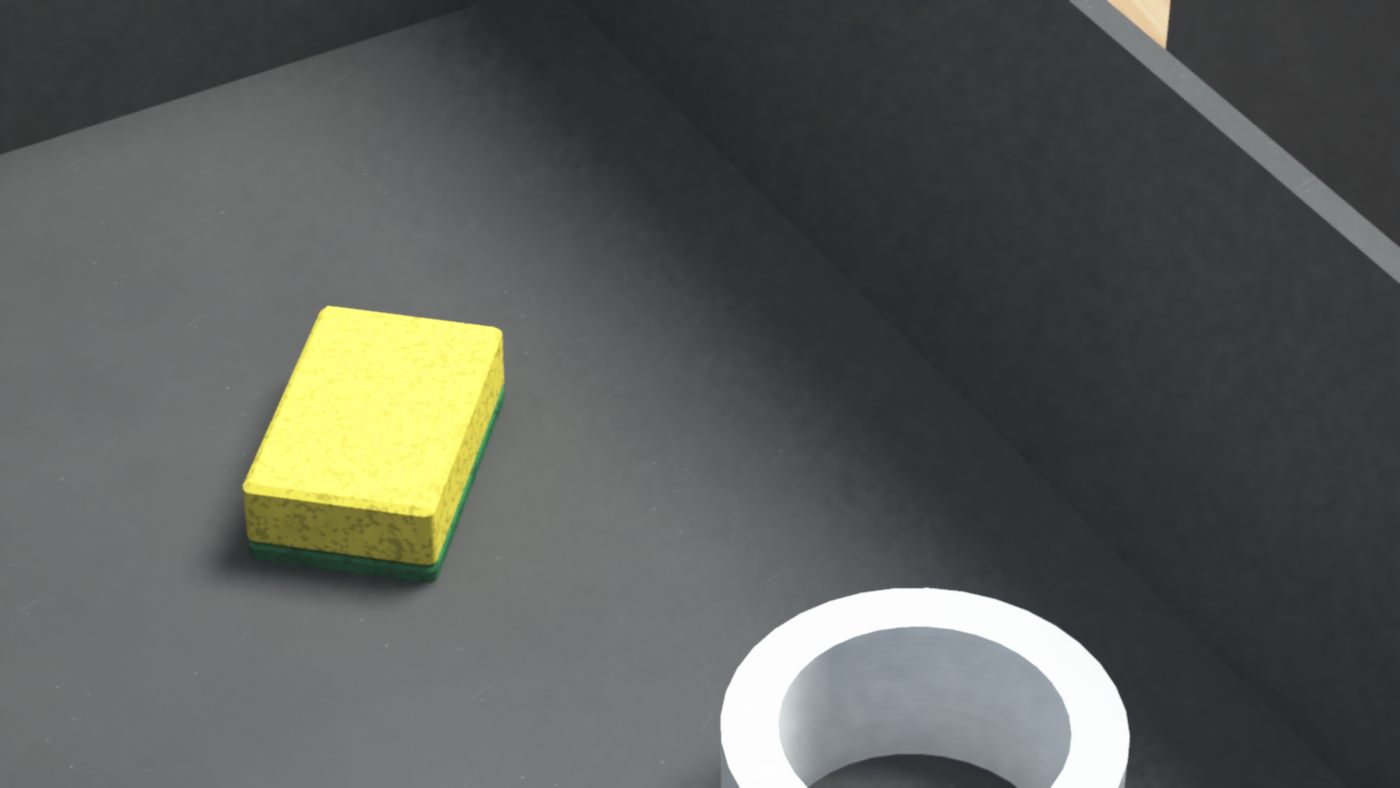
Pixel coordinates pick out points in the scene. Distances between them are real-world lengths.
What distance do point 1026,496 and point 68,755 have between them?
11.43 inches

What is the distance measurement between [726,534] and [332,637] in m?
0.12

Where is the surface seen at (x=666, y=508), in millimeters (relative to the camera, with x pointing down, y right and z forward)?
(34, -10, 1117)

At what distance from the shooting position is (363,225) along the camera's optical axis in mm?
1222

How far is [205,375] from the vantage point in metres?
1.16

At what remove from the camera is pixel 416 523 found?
107.6 centimetres

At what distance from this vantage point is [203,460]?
44.60 inches

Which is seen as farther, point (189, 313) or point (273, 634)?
point (189, 313)

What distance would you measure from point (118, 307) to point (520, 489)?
155 millimetres

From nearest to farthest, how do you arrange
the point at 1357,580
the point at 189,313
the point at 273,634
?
1. the point at 1357,580
2. the point at 273,634
3. the point at 189,313

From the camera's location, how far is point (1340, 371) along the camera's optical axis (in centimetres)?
96.6

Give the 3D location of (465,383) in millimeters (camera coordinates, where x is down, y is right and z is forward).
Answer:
(-3, -69, 1116)

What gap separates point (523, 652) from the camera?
1.07 m

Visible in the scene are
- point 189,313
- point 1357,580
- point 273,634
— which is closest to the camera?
point 1357,580

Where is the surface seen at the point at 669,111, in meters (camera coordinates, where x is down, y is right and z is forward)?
(-0.095, -0.010, 1.271)

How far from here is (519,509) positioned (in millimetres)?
1116

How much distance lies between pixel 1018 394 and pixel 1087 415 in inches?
1.49

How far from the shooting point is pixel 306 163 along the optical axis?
1248 mm

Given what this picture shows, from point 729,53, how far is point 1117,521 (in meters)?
0.22

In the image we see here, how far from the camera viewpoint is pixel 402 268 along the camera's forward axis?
1.21 m

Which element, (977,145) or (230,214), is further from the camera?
(230,214)

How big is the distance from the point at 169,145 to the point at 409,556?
0.23 m

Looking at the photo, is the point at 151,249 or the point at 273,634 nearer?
the point at 273,634
